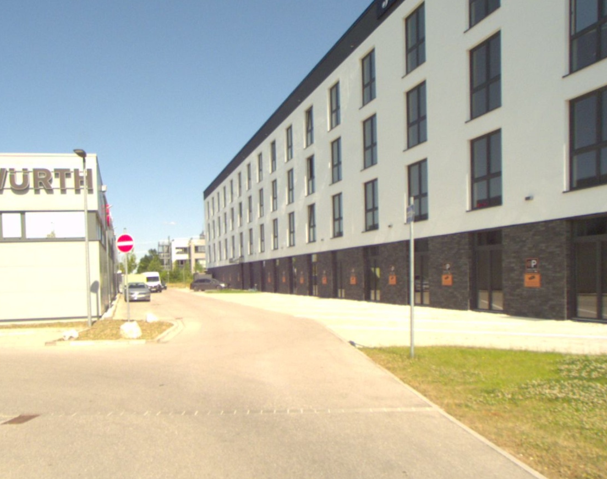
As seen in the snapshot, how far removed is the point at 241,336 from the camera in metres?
14.0

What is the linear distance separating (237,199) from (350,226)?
94.8ft

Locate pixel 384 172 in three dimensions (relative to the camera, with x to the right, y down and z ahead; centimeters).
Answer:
(355, -302, 2501)

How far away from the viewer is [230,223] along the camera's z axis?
58306 mm

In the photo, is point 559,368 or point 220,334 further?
point 220,334

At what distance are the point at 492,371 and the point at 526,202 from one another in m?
9.27

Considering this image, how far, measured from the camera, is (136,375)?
8.83 meters

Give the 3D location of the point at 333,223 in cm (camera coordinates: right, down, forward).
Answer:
(150, -90, 3098)

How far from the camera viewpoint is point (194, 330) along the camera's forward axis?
50.8ft

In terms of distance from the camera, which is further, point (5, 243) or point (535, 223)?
point (5, 243)

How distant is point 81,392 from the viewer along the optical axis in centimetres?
761

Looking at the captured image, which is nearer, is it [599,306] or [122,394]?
[122,394]

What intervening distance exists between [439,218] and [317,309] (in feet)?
21.1

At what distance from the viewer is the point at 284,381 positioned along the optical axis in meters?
8.21

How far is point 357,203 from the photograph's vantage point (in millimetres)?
27685

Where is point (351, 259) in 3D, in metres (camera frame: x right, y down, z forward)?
(2.39, 1.20, 28.30)

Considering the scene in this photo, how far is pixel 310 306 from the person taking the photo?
2584 centimetres

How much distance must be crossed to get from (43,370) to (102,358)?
145cm

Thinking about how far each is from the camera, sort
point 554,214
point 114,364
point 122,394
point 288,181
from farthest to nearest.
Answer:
point 288,181 > point 554,214 > point 114,364 > point 122,394

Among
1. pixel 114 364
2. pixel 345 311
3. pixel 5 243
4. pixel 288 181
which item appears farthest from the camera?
pixel 288 181

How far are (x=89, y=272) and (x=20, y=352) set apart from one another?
7.66 metres

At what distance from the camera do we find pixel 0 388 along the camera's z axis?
7920 mm

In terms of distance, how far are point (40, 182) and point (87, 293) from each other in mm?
6021
